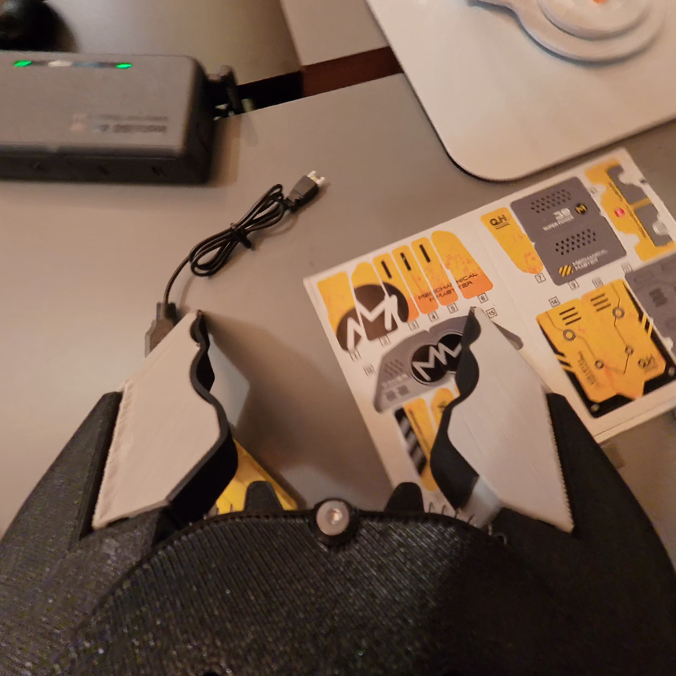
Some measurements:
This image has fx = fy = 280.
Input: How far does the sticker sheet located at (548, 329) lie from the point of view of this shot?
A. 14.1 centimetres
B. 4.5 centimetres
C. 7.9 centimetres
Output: A
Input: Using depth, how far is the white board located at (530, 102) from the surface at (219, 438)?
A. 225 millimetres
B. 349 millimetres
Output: A
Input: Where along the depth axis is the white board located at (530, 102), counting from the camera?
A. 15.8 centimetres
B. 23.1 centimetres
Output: A
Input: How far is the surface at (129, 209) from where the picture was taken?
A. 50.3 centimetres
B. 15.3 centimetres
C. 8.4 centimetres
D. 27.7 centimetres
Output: B
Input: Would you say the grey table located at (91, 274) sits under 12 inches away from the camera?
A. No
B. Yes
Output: B
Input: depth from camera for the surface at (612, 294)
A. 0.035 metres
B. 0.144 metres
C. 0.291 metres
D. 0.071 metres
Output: B
